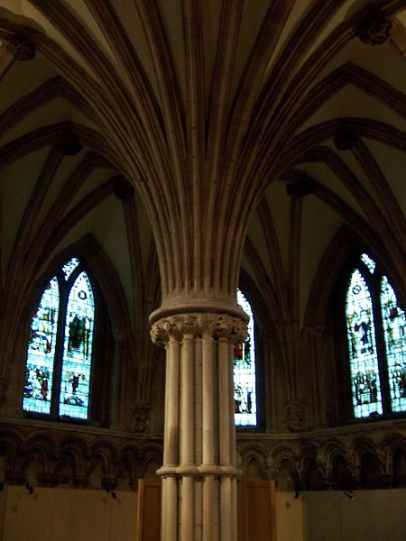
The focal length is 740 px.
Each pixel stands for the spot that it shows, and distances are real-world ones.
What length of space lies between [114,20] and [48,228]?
6453mm

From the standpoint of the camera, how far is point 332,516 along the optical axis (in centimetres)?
1745

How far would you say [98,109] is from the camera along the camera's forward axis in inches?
529

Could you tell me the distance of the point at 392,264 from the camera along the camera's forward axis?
17359mm

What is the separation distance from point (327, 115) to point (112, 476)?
9723mm

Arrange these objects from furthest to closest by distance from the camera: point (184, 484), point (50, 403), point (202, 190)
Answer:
point (50, 403), point (202, 190), point (184, 484)

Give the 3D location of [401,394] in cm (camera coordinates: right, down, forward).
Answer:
(468, 293, 1739)

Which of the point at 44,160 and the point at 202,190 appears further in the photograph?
the point at 44,160

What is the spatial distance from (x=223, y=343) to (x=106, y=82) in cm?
515

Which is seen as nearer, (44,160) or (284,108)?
(284,108)

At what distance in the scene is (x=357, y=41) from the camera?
45.7ft

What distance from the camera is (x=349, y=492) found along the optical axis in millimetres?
17297

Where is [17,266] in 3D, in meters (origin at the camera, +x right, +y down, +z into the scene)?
(-4.37, -0.10, 17.36)

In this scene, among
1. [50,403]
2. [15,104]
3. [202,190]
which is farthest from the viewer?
[50,403]

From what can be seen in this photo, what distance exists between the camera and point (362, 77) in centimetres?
1465

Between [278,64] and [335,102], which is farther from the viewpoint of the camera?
[335,102]

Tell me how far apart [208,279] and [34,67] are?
595 cm

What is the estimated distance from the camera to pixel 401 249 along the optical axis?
16.7 metres

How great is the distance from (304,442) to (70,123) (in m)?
9.49

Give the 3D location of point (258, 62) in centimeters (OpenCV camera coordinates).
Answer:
(95, -356, 1261)

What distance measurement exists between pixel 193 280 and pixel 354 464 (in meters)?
7.65

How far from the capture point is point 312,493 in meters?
18.0

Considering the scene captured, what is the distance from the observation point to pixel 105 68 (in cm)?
1306
